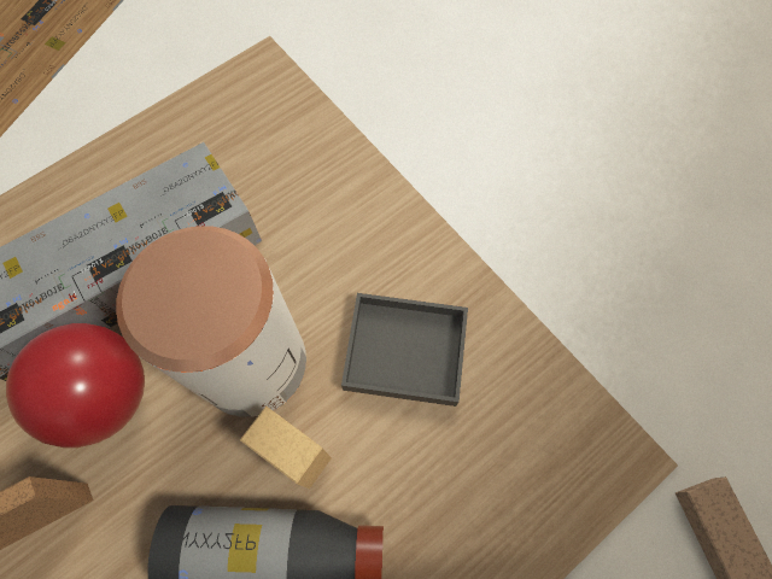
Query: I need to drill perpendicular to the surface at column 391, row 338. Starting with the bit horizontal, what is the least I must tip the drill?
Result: About 90 deg
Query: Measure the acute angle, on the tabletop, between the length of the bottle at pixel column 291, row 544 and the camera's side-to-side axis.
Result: About 2 deg
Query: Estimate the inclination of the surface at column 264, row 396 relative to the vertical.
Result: About 0 deg
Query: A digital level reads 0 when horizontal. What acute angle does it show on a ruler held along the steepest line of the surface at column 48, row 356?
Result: About 12 deg
